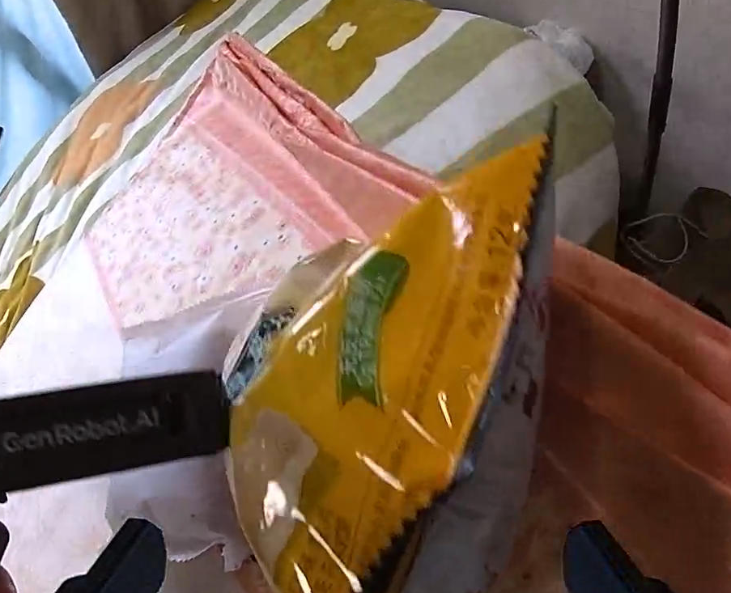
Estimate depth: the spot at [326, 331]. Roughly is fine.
The distance from the camera to the spot at [326, 331] is 10 cm.

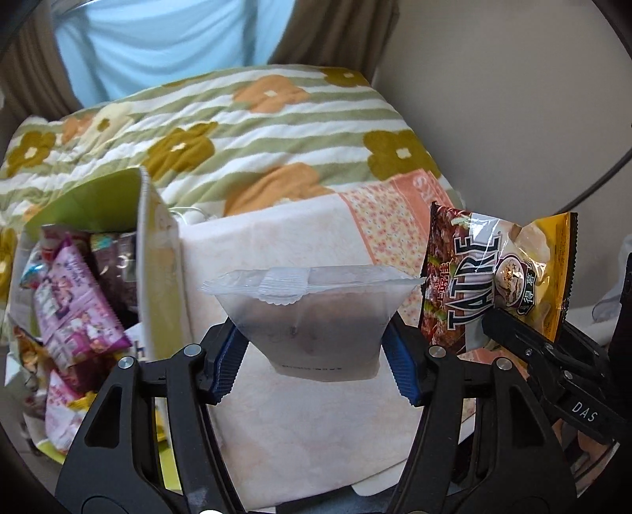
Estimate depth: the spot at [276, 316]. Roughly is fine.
The distance from the camera to the spot at [276, 316] is 8 cm.

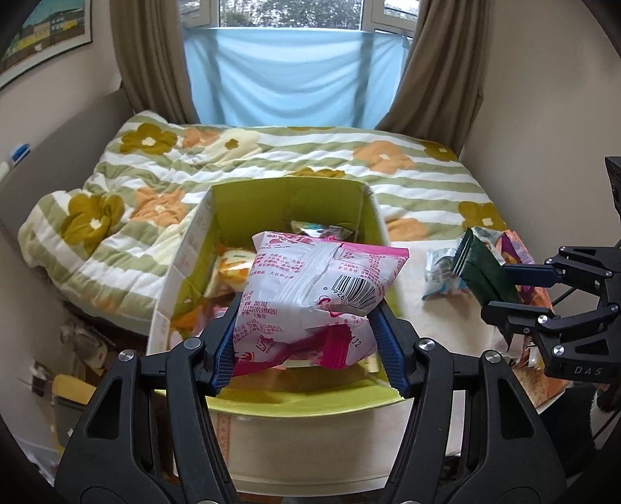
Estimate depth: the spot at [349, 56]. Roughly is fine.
The distance from the camera to the spot at [349, 56] is 107 cm.

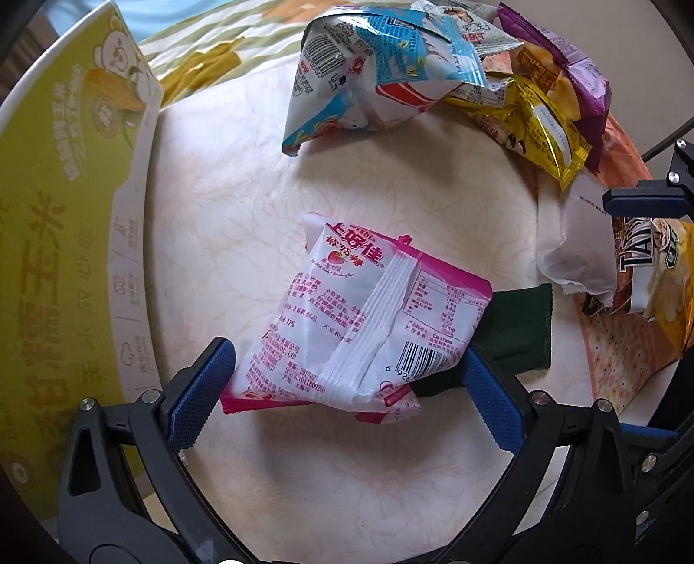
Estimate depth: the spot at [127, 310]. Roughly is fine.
The distance from the camera to the spot at [127, 310] is 9 cm.

